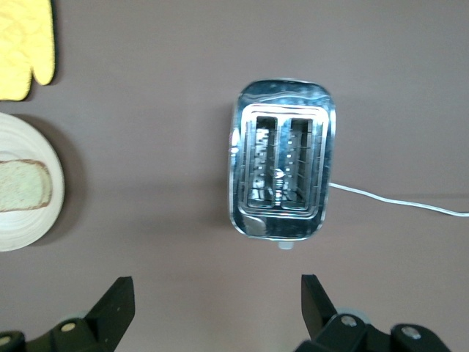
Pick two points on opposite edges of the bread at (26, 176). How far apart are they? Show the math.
True size: about 11.2 cm
Opposite edges: (26, 159), (26, 210)
Size in the image = 210 - 159 = 51 px
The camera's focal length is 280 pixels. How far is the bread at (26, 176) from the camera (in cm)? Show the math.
Distance from the camera = focal length * true size / size in the image = 280 * 11.2 / 51 = 61.5 cm
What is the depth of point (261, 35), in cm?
57.3
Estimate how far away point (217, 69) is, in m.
0.586
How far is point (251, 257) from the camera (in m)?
0.636
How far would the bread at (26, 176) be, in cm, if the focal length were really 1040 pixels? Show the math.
Distance from the camera = focal length * true size / size in the image = 1040 * 11.2 / 51 = 228.4 cm
